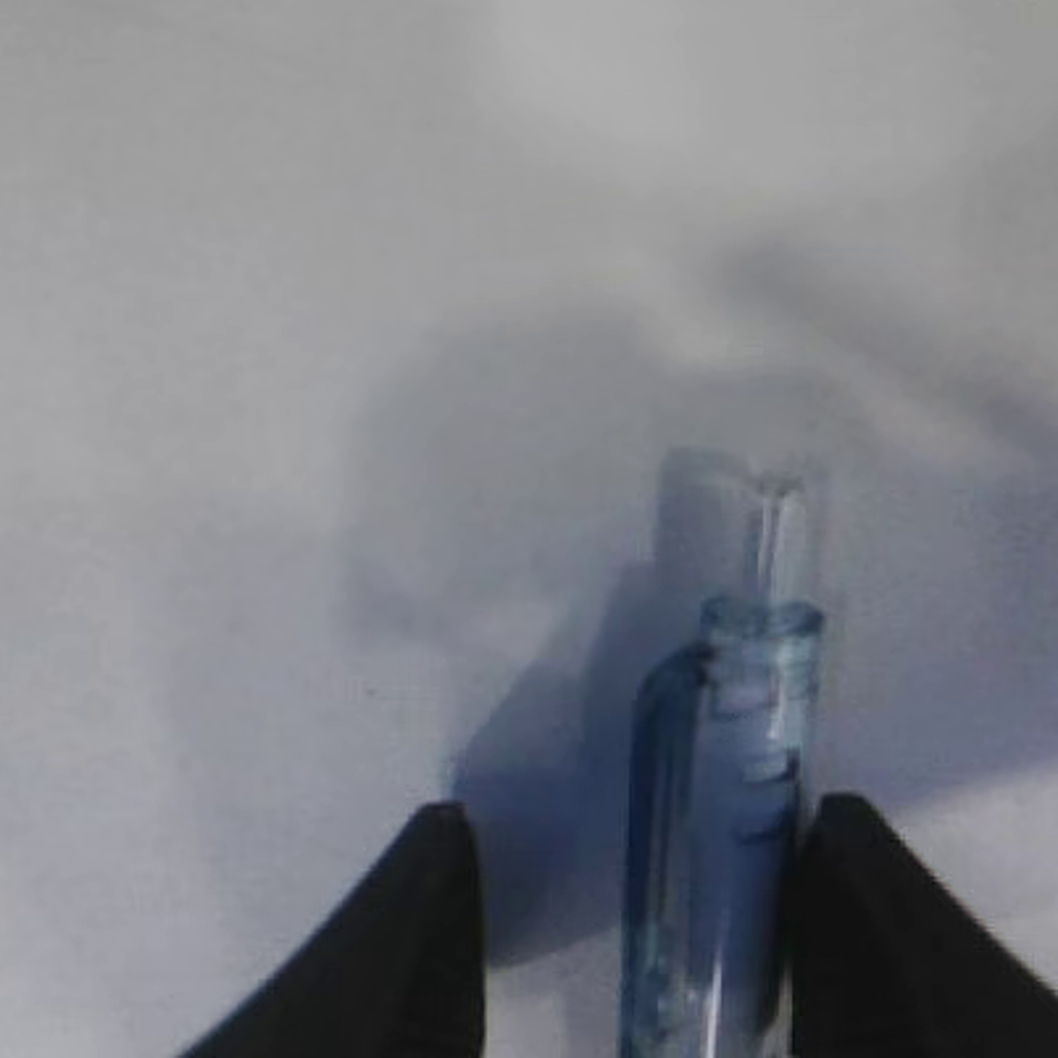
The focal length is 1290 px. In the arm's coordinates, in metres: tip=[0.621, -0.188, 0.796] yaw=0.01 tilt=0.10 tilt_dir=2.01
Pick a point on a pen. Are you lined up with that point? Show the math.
Pen: pixel (722, 732)
Spot straight below the gripper: (629, 836)
Offset right in the image ≈ 0.008 m
Offset up in the image ≈ 0.013 m
Image right, in the arm's axes = (cos(yaw), sin(yaw)) = (cos(0.01), sin(0.01)) = (1.000, 0.010)
Image up, in the arm's axes = (-sin(yaw), cos(yaw)) = (-0.010, 1.000)
Move = offset right * image right + offset up * image up = 0.008 * (1.000, 0.010) + 0.013 * (-0.010, 1.000) = (0.008, 0.013) m
Goal = tip + move = (0.621, -0.188) + (0.008, 0.013) = (0.629, -0.175) m
Length of the move = sqrt(0.008^2 + 0.013^2) = 0.015 m
Lined up (within 0.02 m)? 0.015 < 0.02, so yes
